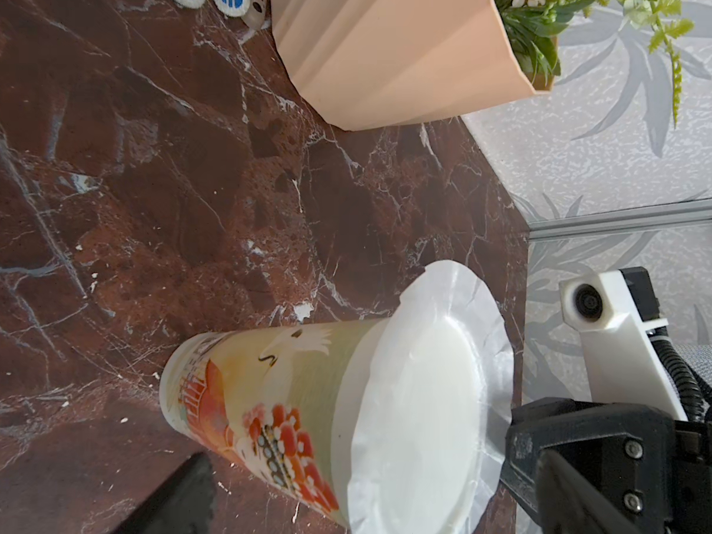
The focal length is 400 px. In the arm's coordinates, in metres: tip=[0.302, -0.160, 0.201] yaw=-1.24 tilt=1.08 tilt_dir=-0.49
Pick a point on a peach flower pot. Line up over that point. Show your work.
Peach flower pot: pixel (390, 35)
Where the gripper would land: (79, 393)
Error right in the picture ≈ 0.110 m
Error up in the picture ≈ 0.206 m
Picture right, in the arm's axes = (cos(yaw), sin(yaw)) = (cos(-1.24), sin(-1.24)) = (0.325, -0.946)
Picture up, in the arm's axes = (-sin(yaw), cos(yaw)) = (0.946, 0.325)
Move = error right × picture right + error up × picture up = 0.110 × (0.325, -0.946) + 0.206 × (0.946, 0.325) = (0.231, -0.037) m
New position = tip + move = (0.302, -0.160) + (0.231, -0.037) = (0.533, -0.197) m
Length of the move = √(0.231² + (-0.037)²) = 0.234 m
Lined up to begin with (within 0.02 m)? 0.234 ≥ 0.02, so no
